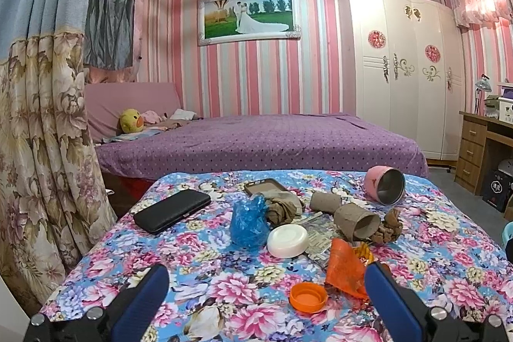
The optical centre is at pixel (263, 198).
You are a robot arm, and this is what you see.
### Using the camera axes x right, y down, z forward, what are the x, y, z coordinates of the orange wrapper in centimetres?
(9.0, 8.6, 25.3)

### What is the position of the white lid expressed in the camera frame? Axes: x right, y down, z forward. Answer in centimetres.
(3.1, 6.5, 32.1)

